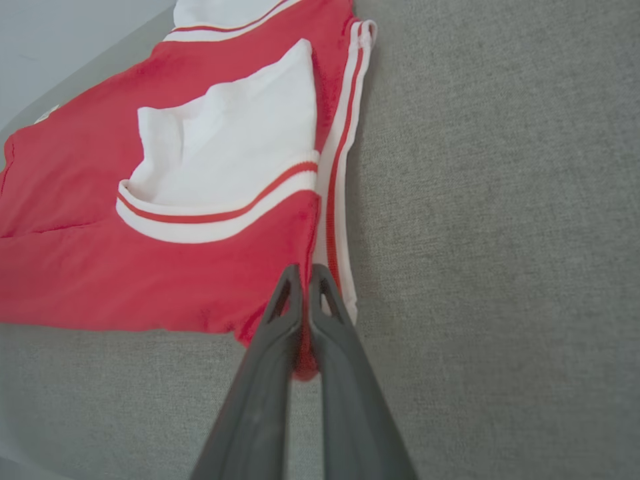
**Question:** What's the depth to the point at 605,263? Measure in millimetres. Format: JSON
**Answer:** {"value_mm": 110}

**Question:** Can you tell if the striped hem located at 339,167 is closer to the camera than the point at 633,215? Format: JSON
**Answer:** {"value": false}

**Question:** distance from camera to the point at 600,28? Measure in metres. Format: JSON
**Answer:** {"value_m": 0.132}

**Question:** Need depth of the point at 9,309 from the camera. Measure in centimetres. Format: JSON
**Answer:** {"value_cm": 23.8}

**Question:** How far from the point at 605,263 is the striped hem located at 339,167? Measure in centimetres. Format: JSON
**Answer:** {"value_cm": 10.8}

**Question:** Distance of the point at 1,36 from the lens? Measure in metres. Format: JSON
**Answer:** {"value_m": 0.546}

